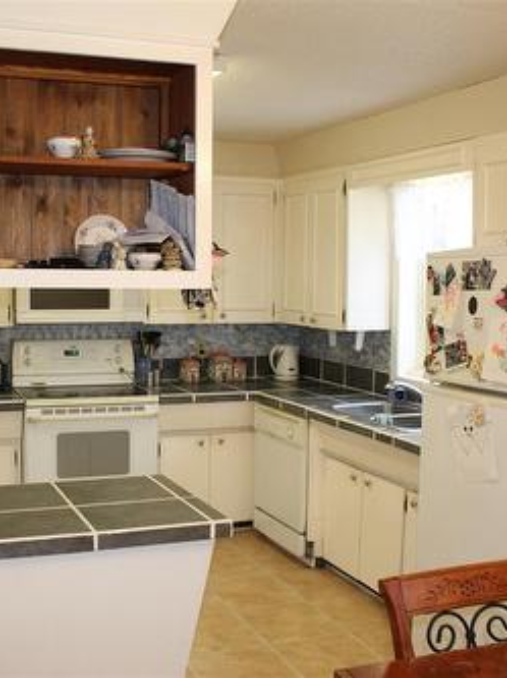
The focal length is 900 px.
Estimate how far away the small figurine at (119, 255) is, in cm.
248.8
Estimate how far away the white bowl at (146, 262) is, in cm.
250.2
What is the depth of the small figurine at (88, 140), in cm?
252.5
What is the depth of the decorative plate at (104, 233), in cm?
268.8
